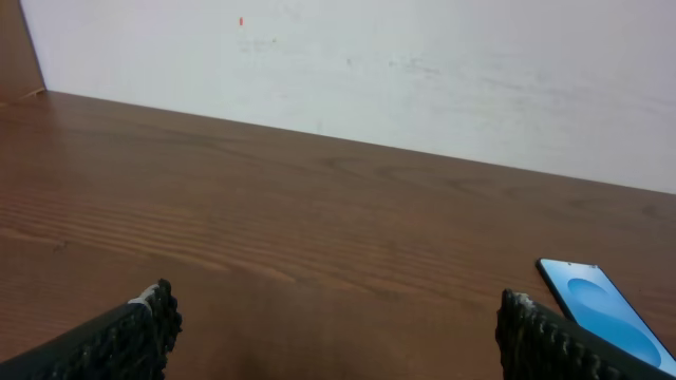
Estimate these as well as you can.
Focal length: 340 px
[request] Robot, is the phone at (x=593, y=302) under 18 cm from your finger tips?
[reply] Nope
